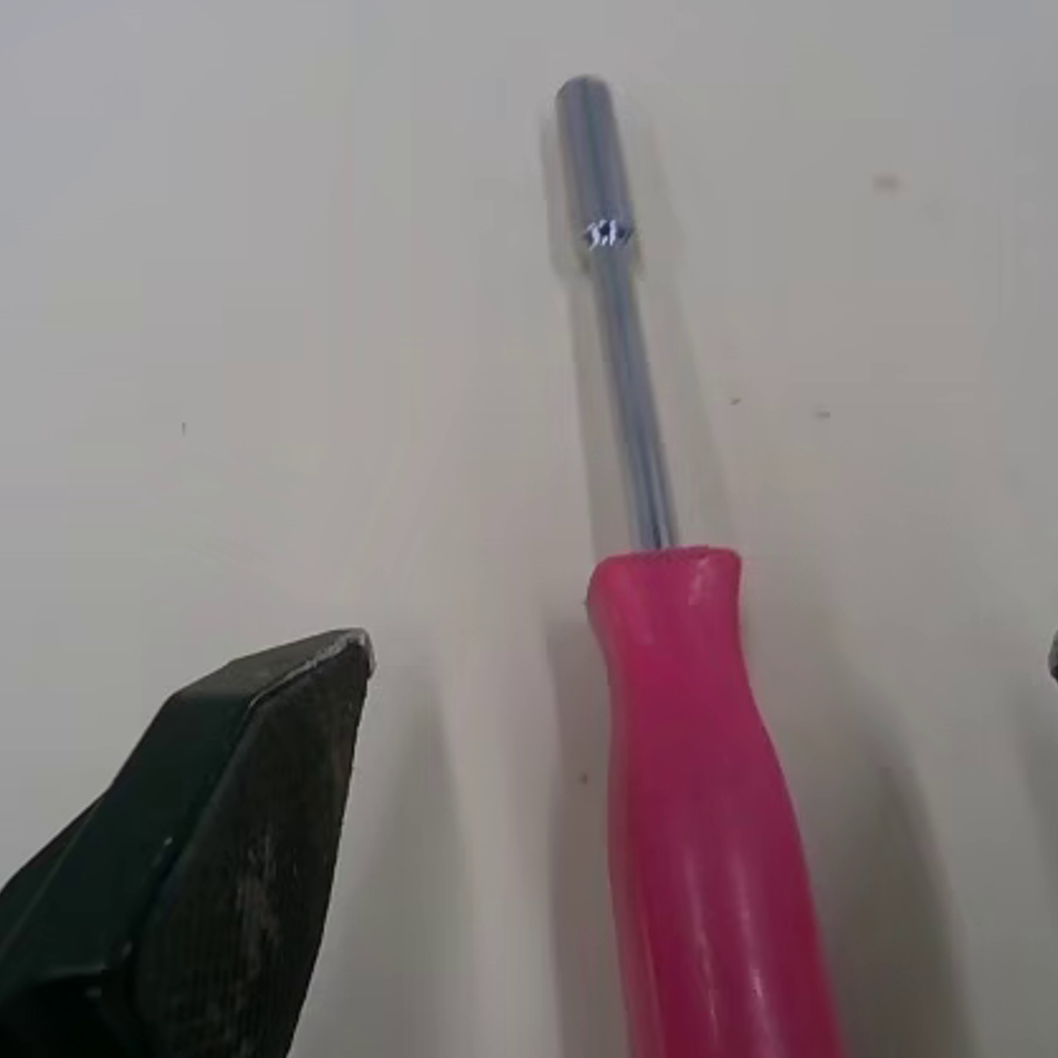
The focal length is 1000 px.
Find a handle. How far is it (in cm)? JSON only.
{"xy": [702, 818], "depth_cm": 9.9}
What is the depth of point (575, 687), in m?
0.127
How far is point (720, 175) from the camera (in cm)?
16.3
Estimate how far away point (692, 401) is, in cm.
14.4
